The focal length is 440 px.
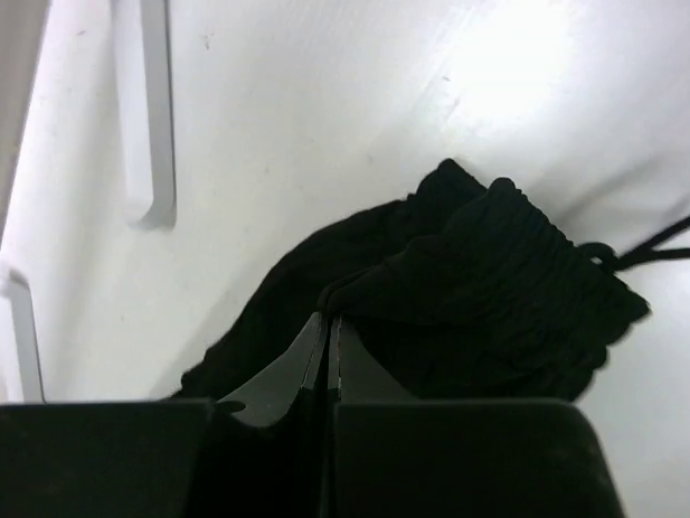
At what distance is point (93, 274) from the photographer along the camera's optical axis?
405 mm

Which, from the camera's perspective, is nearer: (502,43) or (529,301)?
(529,301)

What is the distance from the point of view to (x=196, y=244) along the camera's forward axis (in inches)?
13.61

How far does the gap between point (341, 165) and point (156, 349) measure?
24.7cm

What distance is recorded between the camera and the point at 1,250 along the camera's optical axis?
459 millimetres

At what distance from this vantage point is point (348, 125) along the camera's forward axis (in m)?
0.276

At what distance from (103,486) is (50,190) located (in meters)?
0.458

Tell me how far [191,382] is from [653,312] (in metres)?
0.329

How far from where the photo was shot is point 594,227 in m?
0.233

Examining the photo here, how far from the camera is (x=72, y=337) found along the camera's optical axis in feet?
1.452

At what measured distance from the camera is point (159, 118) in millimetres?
311

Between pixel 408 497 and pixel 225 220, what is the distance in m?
0.318

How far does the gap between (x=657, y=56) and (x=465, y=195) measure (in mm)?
109

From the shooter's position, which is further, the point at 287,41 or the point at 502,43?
the point at 287,41

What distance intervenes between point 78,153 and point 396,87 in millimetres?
283

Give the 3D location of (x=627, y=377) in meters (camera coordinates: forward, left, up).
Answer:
(0.242, -0.158, -0.066)

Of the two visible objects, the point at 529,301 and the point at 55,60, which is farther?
the point at 55,60

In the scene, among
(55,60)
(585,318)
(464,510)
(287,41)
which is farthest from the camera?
(55,60)

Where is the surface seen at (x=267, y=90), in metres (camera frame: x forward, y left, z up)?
(0.292, 0.051, 0.112)

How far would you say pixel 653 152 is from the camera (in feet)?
0.706

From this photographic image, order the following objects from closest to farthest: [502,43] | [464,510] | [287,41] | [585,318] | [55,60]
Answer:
[464,510] < [585,318] < [502,43] < [287,41] < [55,60]

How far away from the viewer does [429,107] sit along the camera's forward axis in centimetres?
25.4

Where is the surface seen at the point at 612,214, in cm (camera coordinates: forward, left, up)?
(22.8, -14.0, 2.4)
